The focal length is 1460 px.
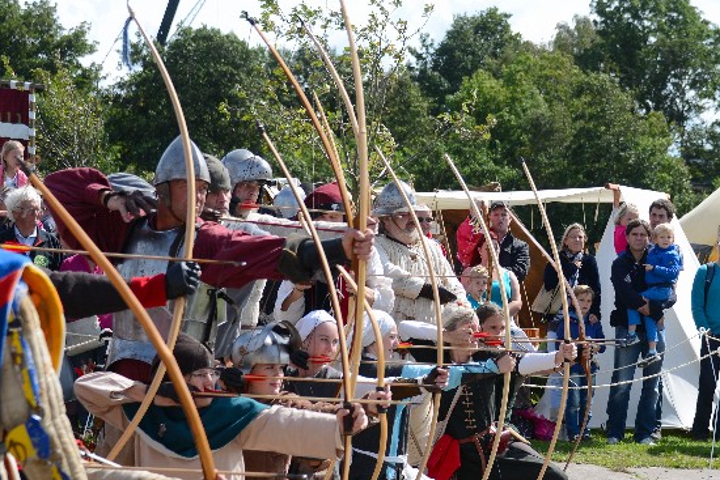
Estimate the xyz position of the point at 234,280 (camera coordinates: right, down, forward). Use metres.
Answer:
(-0.38, 0.13, 4.54)

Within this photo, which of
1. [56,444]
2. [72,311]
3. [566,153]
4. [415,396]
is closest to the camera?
[56,444]

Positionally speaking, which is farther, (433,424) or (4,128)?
(4,128)

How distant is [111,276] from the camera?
320cm

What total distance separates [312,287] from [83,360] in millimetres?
1089

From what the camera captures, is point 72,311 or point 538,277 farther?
point 538,277

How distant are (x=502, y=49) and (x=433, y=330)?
46.9m

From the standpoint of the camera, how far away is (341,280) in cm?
644

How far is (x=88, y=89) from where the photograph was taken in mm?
29780

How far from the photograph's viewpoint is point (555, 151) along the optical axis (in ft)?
114

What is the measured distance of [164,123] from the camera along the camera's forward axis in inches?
1173

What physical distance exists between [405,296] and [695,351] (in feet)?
16.5

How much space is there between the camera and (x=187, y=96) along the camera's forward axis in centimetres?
3057

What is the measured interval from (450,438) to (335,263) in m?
2.34

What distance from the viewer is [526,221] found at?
52.2 feet

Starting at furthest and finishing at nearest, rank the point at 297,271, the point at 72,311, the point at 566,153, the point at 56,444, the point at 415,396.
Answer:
the point at 566,153 → the point at 415,396 → the point at 297,271 → the point at 72,311 → the point at 56,444

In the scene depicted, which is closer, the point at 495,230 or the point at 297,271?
the point at 297,271

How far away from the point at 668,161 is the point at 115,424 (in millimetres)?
34247

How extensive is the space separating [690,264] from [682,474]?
10.4 ft

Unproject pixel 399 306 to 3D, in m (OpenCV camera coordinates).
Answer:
(0.20, 0.34, 7.39)

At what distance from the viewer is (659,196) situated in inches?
475

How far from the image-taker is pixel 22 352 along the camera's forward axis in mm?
2800

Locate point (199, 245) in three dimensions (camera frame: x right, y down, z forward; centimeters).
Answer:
(-50, 2, 463)
